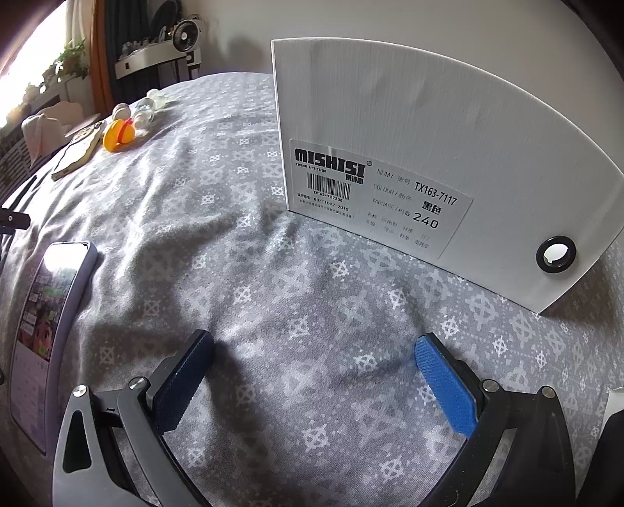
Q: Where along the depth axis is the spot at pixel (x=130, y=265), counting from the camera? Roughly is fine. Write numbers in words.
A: fourteen centimetres
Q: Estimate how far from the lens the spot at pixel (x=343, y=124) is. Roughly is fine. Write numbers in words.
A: eleven centimetres
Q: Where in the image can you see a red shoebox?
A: not in this picture
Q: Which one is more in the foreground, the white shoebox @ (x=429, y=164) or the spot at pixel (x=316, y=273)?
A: the white shoebox @ (x=429, y=164)
